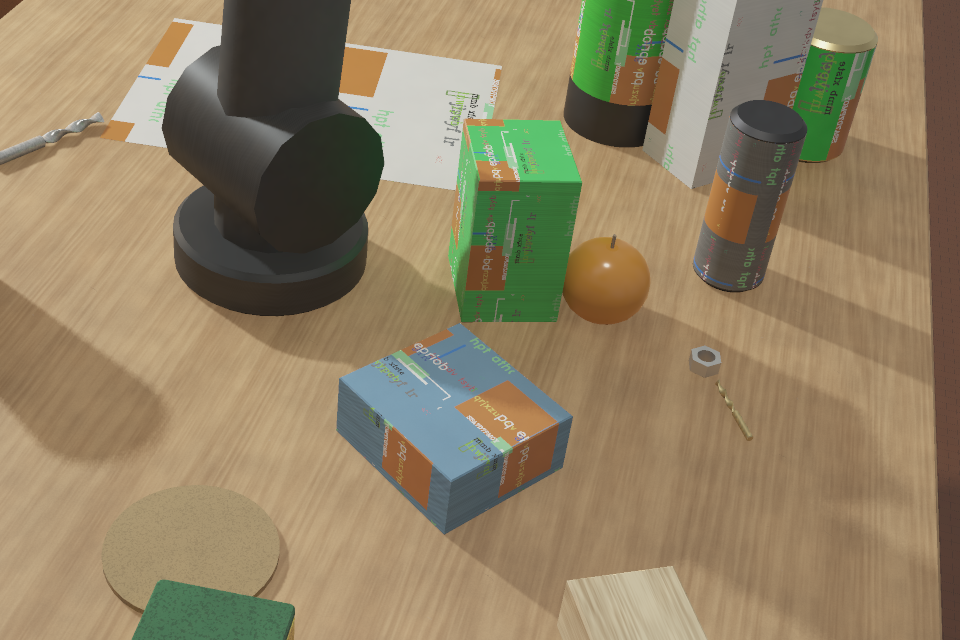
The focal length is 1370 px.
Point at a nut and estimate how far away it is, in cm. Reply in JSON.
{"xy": [704, 361], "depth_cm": 91.6}
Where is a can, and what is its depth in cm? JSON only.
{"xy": [748, 194], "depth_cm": 94.0}
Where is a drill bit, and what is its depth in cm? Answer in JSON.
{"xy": [735, 412], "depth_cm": 88.8}
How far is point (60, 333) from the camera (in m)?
0.885
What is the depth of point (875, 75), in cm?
129.0
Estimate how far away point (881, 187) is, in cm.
113.4
